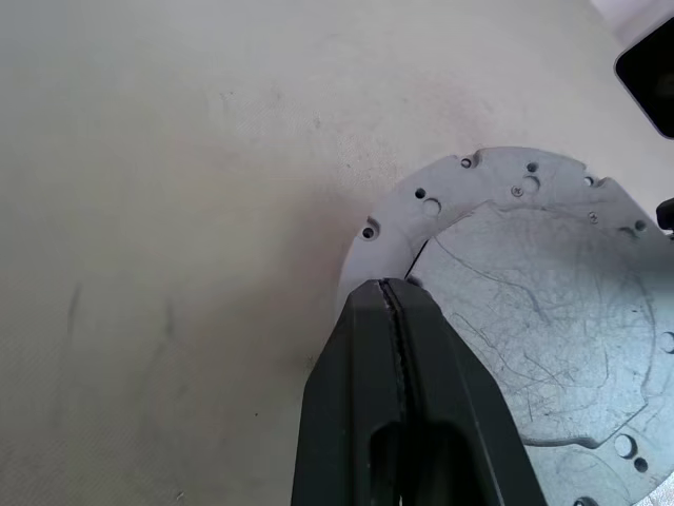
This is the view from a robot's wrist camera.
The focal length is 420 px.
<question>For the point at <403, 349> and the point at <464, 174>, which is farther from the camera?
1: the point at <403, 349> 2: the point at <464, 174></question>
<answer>2</answer>
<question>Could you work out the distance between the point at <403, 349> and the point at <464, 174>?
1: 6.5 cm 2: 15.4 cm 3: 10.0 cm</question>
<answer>1</answer>
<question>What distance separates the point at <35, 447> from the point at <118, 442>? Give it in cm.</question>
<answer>1.6 cm</answer>
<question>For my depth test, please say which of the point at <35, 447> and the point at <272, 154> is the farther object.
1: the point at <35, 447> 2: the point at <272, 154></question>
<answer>2</answer>
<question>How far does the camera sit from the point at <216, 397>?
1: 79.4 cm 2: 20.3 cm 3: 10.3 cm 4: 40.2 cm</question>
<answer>3</answer>
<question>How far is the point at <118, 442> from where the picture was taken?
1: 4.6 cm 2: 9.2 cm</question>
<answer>2</answer>
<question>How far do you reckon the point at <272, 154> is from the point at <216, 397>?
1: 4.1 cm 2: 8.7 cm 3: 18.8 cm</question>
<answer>2</answer>
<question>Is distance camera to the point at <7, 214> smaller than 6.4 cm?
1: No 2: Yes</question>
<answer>1</answer>
